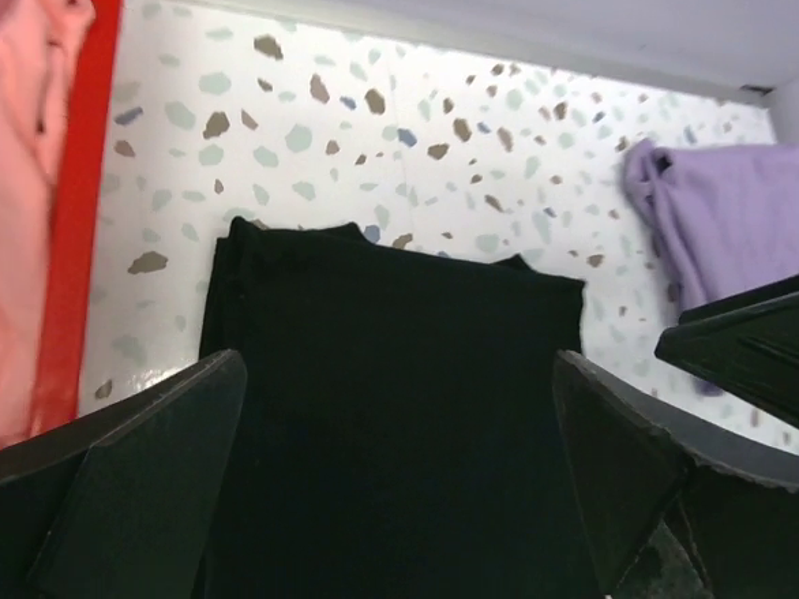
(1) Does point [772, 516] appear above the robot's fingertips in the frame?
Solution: no
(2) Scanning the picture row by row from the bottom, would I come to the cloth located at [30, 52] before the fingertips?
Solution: no
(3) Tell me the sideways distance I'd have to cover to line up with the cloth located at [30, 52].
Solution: left 142 mm
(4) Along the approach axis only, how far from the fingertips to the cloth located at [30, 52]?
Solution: 117 mm
